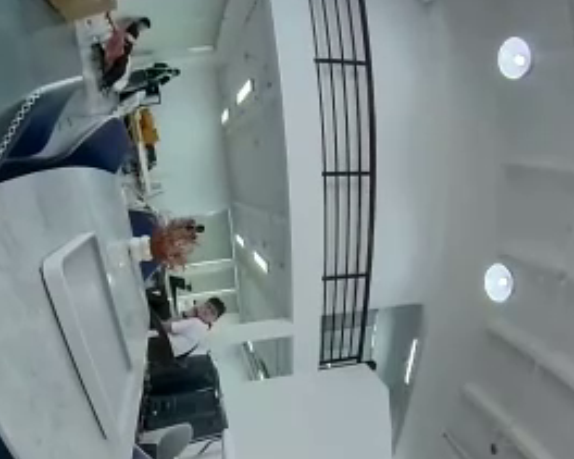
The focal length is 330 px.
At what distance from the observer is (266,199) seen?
541.2 cm

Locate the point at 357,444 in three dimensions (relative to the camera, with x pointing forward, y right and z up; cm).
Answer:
(332.9, 95.4, -241.7)

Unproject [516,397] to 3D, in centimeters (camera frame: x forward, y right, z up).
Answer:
(430.0, 366.1, -217.8)

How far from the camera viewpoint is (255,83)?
206.97 inches

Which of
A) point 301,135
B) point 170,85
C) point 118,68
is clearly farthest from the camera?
point 170,85

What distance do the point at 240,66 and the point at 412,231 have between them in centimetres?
376.6

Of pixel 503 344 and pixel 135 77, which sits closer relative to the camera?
pixel 503 344

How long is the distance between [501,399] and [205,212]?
6426 millimetres

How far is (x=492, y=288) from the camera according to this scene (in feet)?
14.309

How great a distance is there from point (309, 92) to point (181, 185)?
343.7cm

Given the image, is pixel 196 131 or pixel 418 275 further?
pixel 196 131

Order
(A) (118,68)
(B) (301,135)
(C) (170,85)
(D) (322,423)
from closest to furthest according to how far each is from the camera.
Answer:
(D) (322,423) → (B) (301,135) → (A) (118,68) → (C) (170,85)

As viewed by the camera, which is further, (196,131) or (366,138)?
(196,131)

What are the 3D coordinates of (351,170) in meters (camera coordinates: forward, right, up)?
(4.834, 0.871, 0.812)

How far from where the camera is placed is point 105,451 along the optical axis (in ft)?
1.490

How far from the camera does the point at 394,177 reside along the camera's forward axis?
4956 millimetres

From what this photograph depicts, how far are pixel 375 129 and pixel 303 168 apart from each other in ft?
3.689

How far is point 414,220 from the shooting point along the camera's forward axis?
512.4 cm

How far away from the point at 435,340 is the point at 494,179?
2.705m

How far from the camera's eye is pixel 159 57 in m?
6.030

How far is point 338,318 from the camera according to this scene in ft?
16.837

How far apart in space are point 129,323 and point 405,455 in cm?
698.1

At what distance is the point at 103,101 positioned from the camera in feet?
17.154
